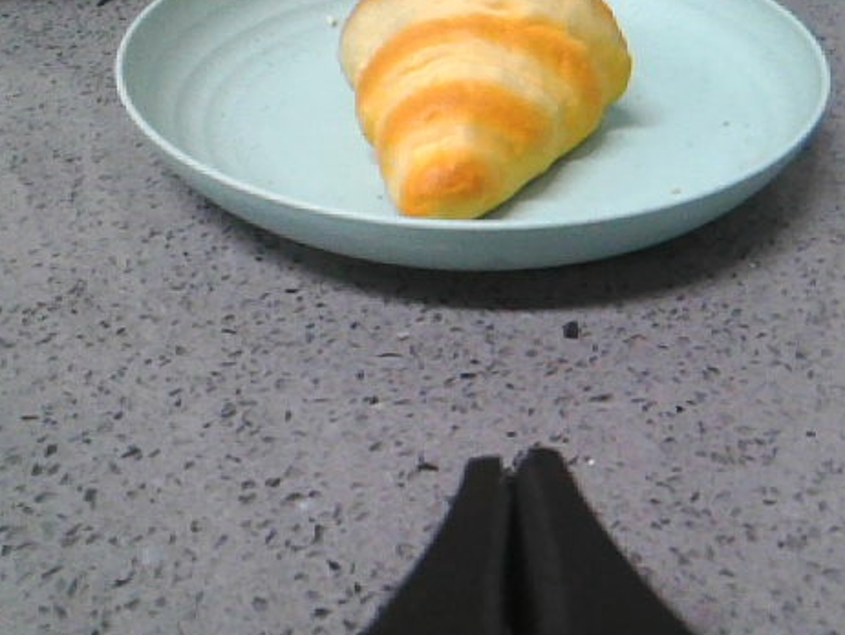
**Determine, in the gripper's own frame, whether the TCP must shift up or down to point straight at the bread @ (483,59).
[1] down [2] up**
2

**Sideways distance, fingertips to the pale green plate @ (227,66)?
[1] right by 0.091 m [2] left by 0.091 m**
2

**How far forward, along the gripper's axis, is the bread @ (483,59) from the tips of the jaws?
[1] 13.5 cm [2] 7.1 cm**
1

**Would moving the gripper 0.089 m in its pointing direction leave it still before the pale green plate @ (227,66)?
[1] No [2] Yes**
2

